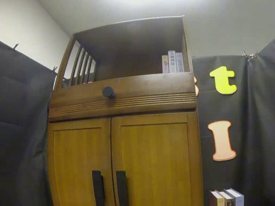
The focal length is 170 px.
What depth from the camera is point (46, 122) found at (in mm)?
1540

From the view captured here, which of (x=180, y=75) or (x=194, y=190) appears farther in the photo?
(x=180, y=75)

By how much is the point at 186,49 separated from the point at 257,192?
40.60 inches

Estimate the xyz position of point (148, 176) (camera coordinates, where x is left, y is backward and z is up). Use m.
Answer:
(-0.028, -0.464, -0.248)

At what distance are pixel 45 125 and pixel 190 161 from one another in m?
1.52

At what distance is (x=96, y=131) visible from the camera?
55.6 centimetres

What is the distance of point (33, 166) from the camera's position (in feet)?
4.27

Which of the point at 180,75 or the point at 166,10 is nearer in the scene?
the point at 180,75

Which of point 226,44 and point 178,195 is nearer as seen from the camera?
point 178,195

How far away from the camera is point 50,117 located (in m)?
0.61

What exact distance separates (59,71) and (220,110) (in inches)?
41.65

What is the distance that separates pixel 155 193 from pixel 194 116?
299 millimetres

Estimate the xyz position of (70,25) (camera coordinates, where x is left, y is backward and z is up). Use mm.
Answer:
(1112, -2278, 1410)

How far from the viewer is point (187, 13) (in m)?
1.71

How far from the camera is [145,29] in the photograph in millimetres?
837

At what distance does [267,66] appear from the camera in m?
0.90

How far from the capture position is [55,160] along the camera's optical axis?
550 mm

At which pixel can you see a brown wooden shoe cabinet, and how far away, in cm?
(125,155), 50.5 cm
